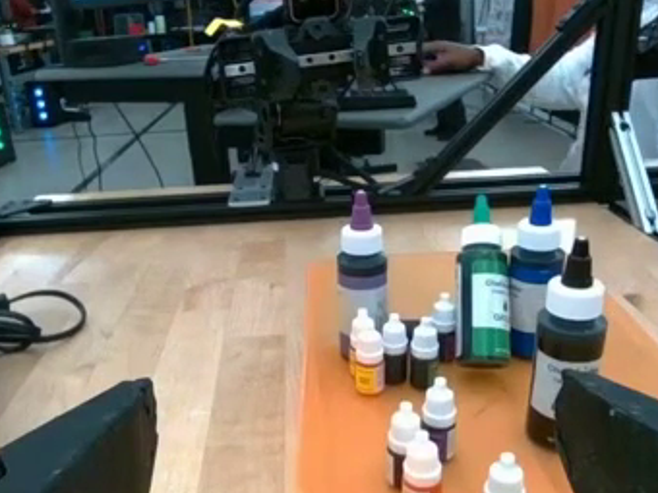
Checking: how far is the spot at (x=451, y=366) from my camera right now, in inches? 17.1in.
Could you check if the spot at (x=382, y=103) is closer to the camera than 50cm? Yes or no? No.
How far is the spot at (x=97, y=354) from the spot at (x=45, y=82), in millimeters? 990mm.
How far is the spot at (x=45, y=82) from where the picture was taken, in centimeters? 126.9cm.
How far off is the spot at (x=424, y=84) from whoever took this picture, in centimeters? 128.2cm.
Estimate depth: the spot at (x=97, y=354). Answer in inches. 18.5in.
